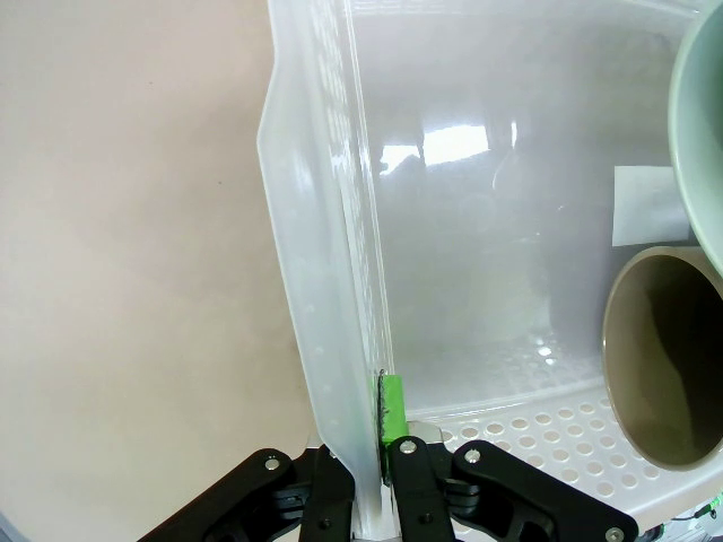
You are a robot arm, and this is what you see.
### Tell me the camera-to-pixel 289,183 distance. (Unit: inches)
2.9 in

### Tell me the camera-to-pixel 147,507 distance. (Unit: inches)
8.9 in

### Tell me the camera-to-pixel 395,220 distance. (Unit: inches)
6.2 in

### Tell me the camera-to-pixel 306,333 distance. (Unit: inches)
3.3 in

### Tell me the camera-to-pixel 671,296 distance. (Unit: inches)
6.3 in

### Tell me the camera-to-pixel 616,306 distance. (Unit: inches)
6.4 in

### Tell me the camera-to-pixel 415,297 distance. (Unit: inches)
6.7 in

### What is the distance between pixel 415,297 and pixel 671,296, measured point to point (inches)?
5.1 in

